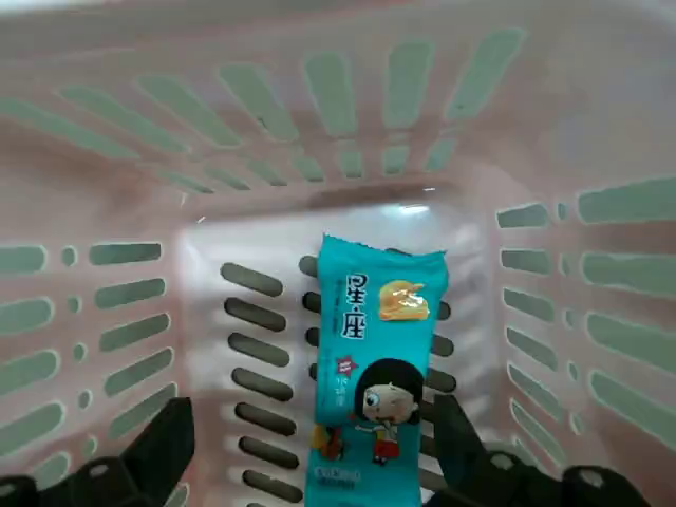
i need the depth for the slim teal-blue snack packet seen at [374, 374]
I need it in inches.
6.7
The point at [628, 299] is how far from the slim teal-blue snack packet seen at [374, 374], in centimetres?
9.8
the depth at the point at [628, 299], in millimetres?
98
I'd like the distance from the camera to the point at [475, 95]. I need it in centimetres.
9.8
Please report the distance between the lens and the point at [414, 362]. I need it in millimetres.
168
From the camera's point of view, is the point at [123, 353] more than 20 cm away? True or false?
False
